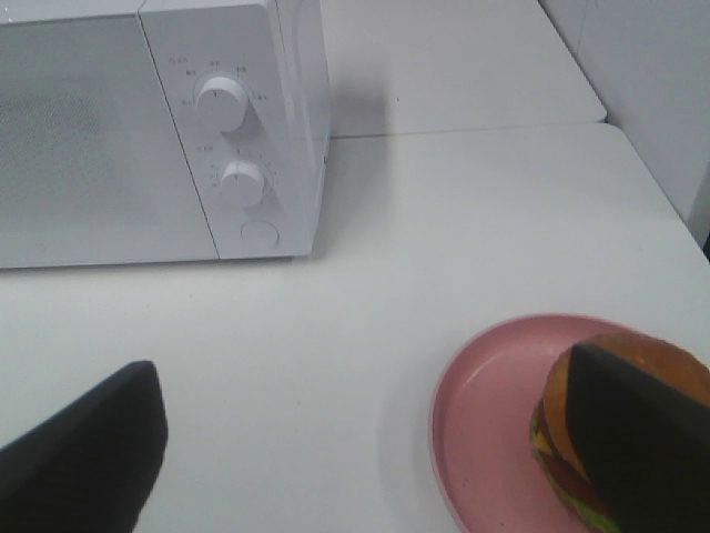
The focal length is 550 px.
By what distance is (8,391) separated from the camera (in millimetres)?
454

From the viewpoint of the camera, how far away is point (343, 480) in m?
0.38

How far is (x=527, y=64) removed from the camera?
33.18 inches

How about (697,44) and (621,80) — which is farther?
(621,80)

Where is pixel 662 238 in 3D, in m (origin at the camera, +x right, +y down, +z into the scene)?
(0.301, -0.008, 0.548)

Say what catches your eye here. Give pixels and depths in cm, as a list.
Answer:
- tall golden-bunned burger (655, 362): 31.4 cm
- round pink plate (498, 390): 42.4 cm

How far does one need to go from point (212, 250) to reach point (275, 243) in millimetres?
64

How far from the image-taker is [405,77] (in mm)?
833

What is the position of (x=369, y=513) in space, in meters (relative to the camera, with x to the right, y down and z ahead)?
(0.009, 0.173, 0.363)

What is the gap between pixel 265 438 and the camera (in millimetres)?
406

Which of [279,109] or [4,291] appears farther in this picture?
[4,291]

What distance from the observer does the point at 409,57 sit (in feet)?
2.89

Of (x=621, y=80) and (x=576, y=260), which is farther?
(x=621, y=80)

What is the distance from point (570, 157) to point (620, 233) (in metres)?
0.14

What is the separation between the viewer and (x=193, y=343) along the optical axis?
0.48m

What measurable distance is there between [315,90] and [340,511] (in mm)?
408

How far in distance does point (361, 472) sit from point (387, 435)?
0.03 meters

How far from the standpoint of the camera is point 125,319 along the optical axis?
19.80 inches
